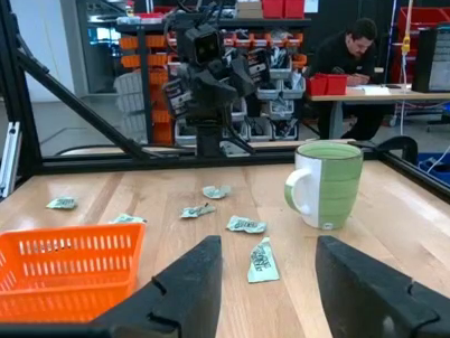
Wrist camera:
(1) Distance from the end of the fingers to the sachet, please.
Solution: 31.2 centimetres.
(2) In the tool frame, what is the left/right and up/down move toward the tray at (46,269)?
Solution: Left: 21.2 centimetres and down: 16.2 centimetres.
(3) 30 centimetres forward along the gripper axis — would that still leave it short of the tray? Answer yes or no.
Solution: No.
